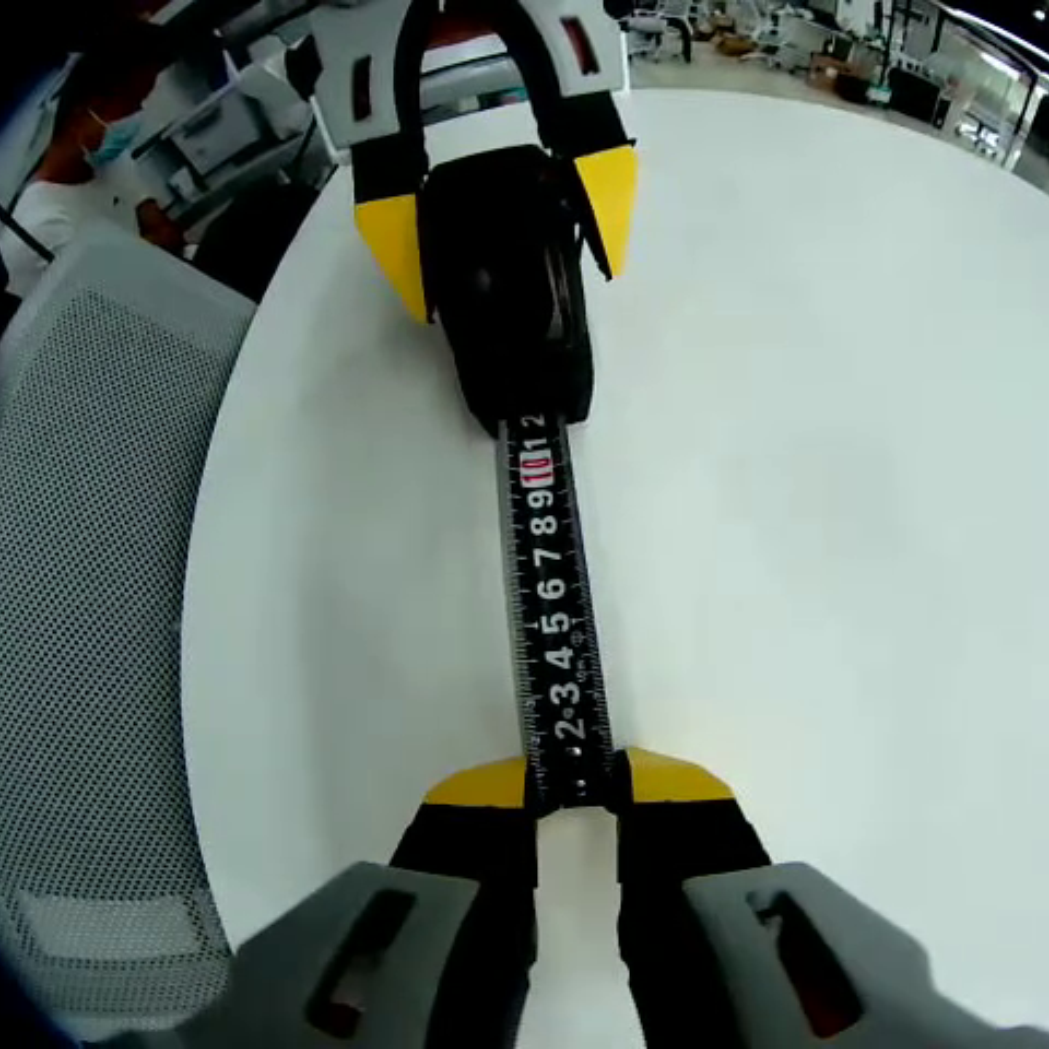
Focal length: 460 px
Question: How wide is the tape measure near (560,682), for grasping purposes?
Answer: Measured across, the tape measure near (560,682) comes to 2.2 centimeters.

Question: Depth estimate for the tape measure near (560,682), please.
Answer: Seen from the camera, the tape measure near (560,682) lies at a depth of 12.0 centimeters.

